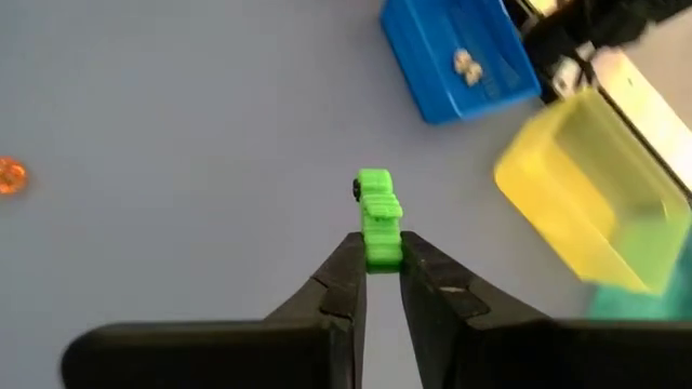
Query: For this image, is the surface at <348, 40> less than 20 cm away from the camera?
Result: No.
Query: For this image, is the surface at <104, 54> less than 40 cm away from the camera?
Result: Yes.
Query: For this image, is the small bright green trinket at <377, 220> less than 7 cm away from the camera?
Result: No.
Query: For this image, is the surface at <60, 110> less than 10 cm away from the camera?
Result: No.
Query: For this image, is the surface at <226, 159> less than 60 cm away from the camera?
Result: Yes.
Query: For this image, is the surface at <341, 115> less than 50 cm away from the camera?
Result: Yes.
